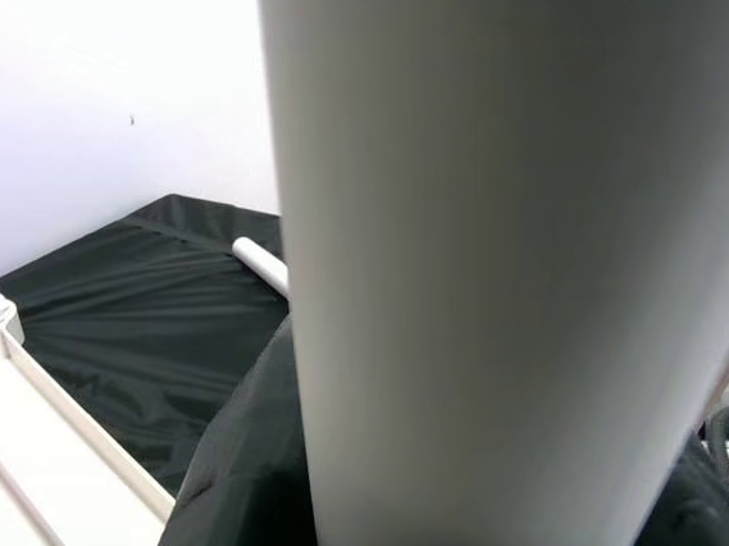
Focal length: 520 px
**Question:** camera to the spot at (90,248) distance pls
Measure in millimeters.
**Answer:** 652 mm.

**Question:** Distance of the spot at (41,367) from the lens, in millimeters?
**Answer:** 491 mm.

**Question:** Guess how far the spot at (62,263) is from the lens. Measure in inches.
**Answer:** 24.4 in.

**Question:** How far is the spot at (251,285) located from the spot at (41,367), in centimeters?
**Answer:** 22.1 cm.

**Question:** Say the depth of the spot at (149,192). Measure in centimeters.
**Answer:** 71.3 cm.

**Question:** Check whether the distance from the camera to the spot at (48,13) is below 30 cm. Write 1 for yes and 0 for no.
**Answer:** 0

